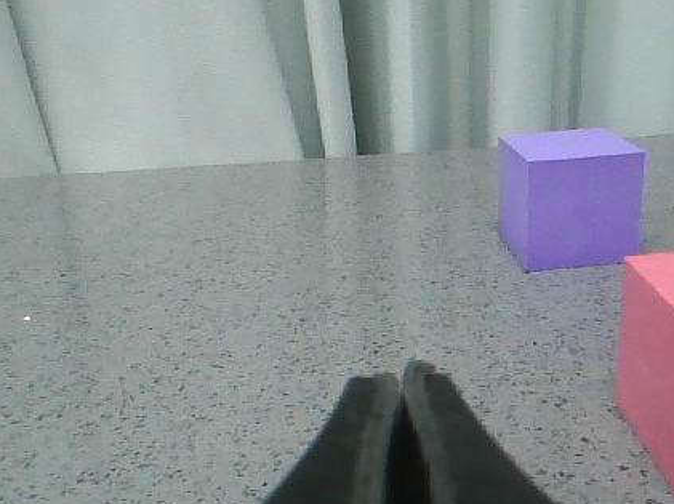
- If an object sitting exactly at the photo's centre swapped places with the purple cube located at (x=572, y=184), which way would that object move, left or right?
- Right.
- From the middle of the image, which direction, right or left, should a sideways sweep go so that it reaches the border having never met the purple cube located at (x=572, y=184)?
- Left.
